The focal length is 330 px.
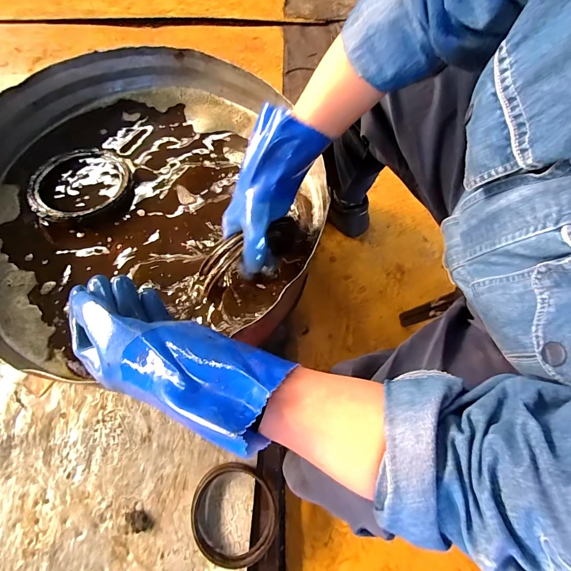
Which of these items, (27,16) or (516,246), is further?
(27,16)

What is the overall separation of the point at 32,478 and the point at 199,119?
0.807 m

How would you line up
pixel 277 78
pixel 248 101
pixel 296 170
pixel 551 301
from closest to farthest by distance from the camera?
pixel 551 301 < pixel 296 170 < pixel 248 101 < pixel 277 78

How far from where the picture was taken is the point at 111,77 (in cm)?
55.0

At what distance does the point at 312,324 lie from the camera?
76.7 cm

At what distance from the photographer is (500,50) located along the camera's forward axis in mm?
237

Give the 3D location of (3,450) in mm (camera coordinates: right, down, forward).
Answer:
(-606, 354, 682)

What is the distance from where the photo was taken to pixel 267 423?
24.5 cm

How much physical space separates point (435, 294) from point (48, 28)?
1368 millimetres

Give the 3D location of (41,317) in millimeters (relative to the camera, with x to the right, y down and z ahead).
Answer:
(-370, 48, 478)

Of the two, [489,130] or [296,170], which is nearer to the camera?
[489,130]

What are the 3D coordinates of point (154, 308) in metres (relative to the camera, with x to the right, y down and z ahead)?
(-0.147, 0.026, 0.358)

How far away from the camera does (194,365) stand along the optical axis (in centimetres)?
24.9

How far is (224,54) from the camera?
0.964 m

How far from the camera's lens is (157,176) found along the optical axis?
0.541 meters

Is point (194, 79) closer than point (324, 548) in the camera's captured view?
Yes

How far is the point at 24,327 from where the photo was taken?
1.560ft

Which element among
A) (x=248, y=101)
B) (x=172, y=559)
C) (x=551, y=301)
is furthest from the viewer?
(x=172, y=559)

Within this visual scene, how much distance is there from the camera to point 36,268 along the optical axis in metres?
0.497

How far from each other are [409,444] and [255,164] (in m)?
0.332

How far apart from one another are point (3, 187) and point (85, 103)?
206mm

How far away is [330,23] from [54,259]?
104.3 cm

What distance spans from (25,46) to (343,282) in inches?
47.91
